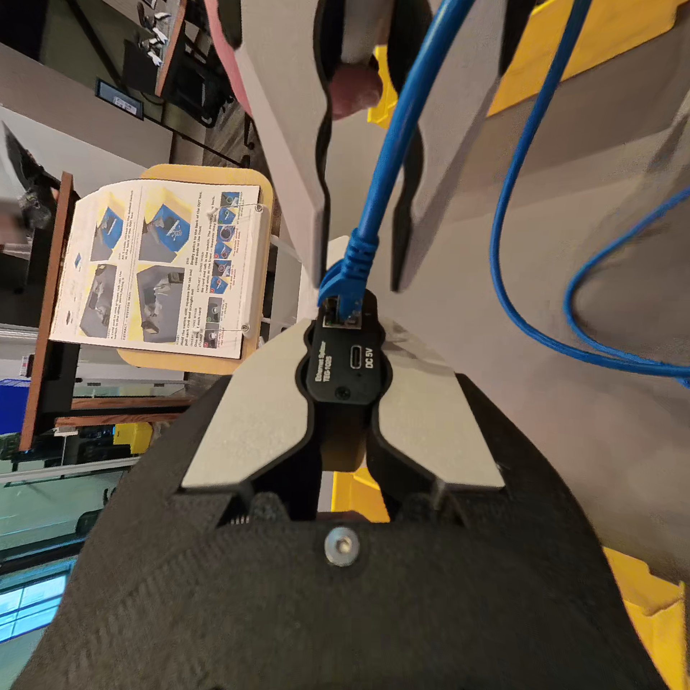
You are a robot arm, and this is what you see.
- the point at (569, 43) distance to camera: 0.115 m.
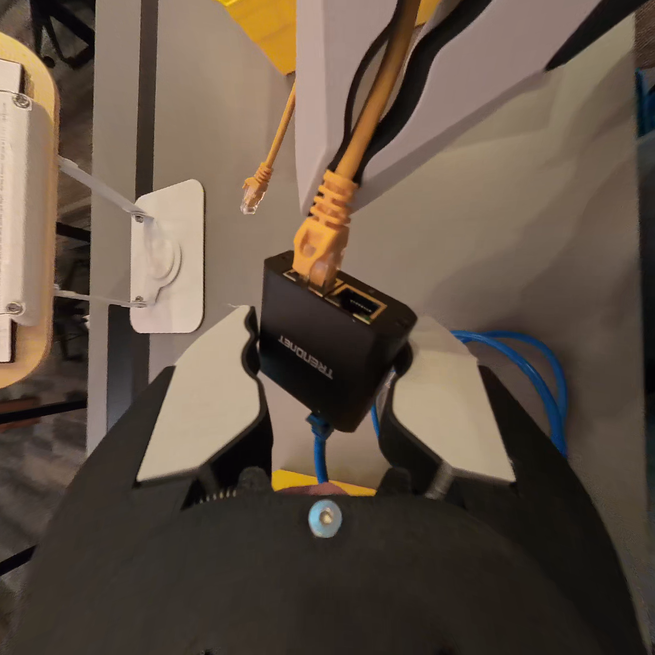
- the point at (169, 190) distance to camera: 0.428 m.
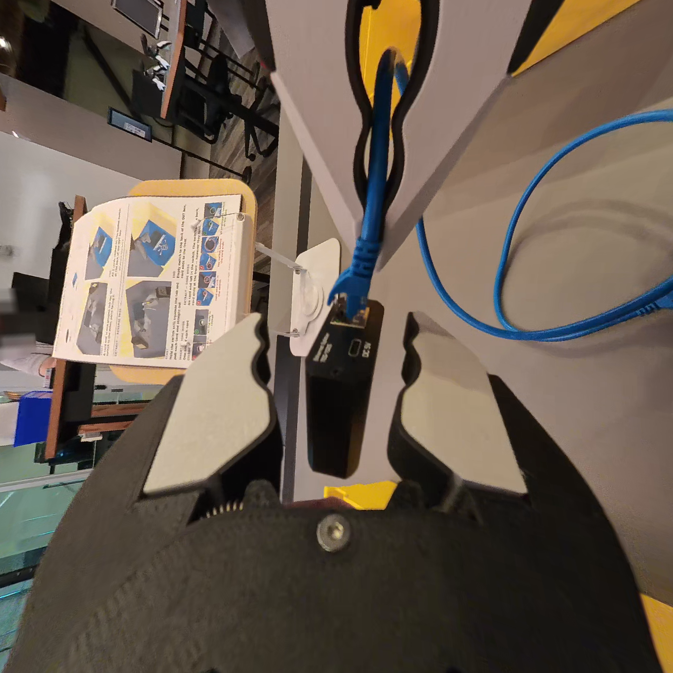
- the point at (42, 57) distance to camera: 4.719 m.
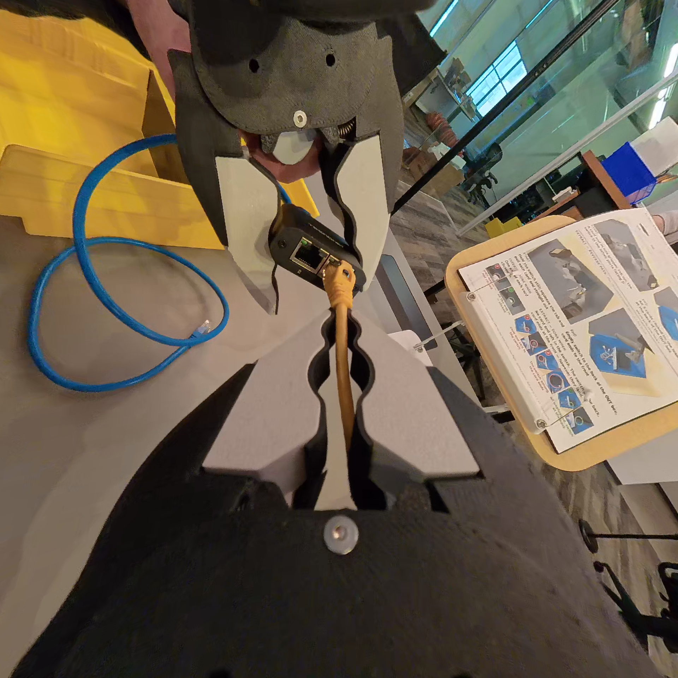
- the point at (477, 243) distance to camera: 4.624 m.
